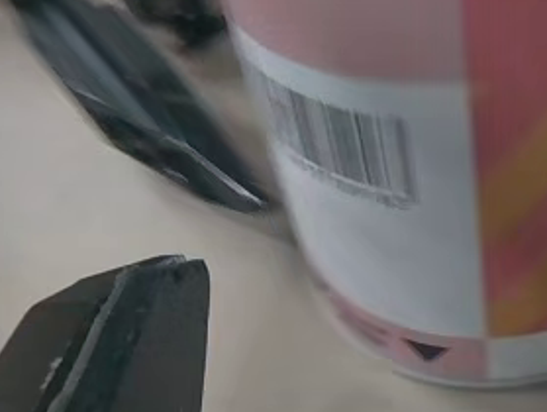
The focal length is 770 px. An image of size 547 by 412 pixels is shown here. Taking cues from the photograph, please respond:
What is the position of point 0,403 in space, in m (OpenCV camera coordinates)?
(-0.022, 0.016, 0.066)

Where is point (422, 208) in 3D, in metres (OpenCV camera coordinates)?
(0.018, 0.000, 0.092)

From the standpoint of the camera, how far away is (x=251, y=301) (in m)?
0.132

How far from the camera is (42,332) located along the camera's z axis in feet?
0.243

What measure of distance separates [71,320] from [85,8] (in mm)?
107

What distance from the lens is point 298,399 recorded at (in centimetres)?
11.7

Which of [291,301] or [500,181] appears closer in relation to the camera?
[500,181]

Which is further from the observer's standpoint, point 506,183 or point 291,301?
point 291,301

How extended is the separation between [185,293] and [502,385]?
0.160 ft

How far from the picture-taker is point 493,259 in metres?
0.095

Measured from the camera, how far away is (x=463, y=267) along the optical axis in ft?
0.318

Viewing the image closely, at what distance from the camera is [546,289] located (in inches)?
3.87

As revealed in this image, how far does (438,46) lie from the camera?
75 mm

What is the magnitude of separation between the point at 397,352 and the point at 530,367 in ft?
0.066

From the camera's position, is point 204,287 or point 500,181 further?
point 204,287

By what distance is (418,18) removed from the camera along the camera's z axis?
0.242 ft

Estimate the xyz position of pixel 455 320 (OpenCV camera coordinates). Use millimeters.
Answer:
(25, 16, 104)

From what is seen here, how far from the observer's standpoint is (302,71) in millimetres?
86

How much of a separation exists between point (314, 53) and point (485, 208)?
0.028 meters

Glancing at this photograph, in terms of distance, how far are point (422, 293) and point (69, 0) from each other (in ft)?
0.346

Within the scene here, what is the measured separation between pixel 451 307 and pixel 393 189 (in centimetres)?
2.2
